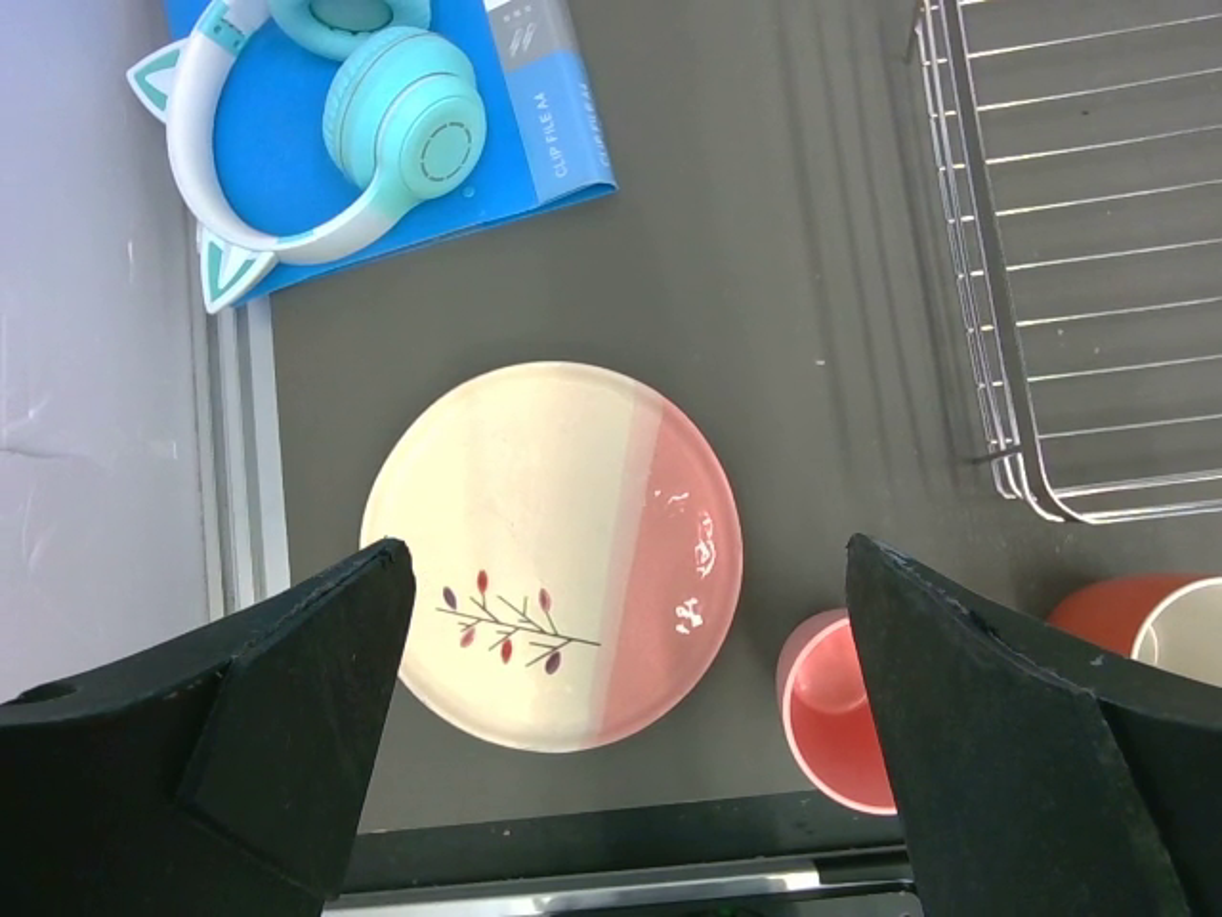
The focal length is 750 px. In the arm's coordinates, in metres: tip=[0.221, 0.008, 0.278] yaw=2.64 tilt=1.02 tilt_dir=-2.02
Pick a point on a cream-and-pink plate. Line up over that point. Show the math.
Cream-and-pink plate: at (558, 501)
Where the gripper would land: (671, 564)
Error right in the picture ≈ -0.062 m
Error up in the picture ≈ 0.034 m
Picture right, in the arm's axes = (cos(yaw), sin(yaw)) = (cos(2.64), sin(2.64)) = (-0.877, 0.481)
Picture up, in the arm's axes = (-sin(yaw), cos(yaw)) = (-0.481, -0.877)
Move = error right × picture right + error up × picture up = -0.062 × (-0.877, 0.481) + 0.034 × (-0.481, -0.877) = (0.038, -0.060) m
New position = tip + move = (0.221, 0.008) + (0.038, -0.060) = (0.259, -0.052) m
Distance to move = √(0.038² + (-0.060)²) = 0.071 m
Lined up before the move (within 0.02 m)? 0.071 ≥ 0.02, so no
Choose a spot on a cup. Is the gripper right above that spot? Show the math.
Cup: at (821, 686)
Where the gripper would land: (671, 564)
Error right in the picture ≈ 0.077 m
Error up in the picture ≈ -0.063 m
Picture right, in the arm's axes = (cos(yaw), sin(yaw)) = (cos(2.64), sin(2.64)) = (-0.877, 0.481)
Picture up, in the arm's axes = (-sin(yaw), cos(yaw)) = (-0.481, -0.877)
Move = error right × picture right + error up × picture up = 0.077 × (-0.877, 0.481) + (-0.063) × (-0.481, -0.877) = (-0.037, 0.092) m
New position = tip + move = (0.221, 0.008) + (-0.037, 0.092) = (0.184, 0.100) m
Distance to move = √((-0.037)² + 0.092²) = 0.099 m
Lined up (within 0.02 m)? 0.099 ≥ 0.02, so no
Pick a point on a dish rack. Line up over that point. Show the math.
Dish rack: at (1075, 109)
Where the gripper would land: (671, 564)
Error right in the picture ≈ 0.227 m
Error up in the picture ≈ 0.251 m
Picture right, in the arm's axes = (cos(yaw), sin(yaw)) = (cos(2.64), sin(2.64)) = (-0.877, 0.481)
Picture up, in the arm's axes = (-sin(yaw), cos(yaw)) = (-0.481, -0.877)
Move = error right × picture right + error up × picture up = 0.227 × (-0.877, 0.481) + 0.251 × (-0.481, -0.877) = (-0.320, -0.111) m
New position = tip + move = (0.221, 0.008) + (-0.320, -0.111) = (-0.099, -0.103) m
Distance to move = √((-0.320)² + (-0.111)²) = 0.339 m
Lined up before the move (within 0.02 m)? 0.339 ≥ 0.02, so no
